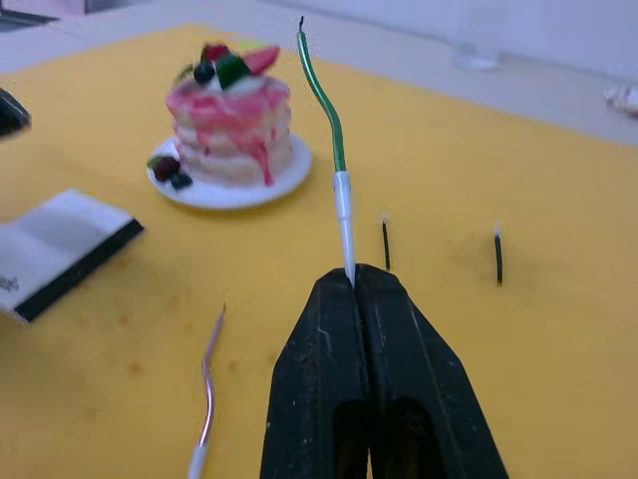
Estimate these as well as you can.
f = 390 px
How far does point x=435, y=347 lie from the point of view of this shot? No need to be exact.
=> 7 centimeters
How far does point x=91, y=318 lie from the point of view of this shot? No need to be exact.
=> 20 centimeters
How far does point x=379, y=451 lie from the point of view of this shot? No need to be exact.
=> 6 centimeters
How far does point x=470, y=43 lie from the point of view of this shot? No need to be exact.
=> 55 centimeters
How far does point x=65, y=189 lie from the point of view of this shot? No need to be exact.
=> 28 centimeters
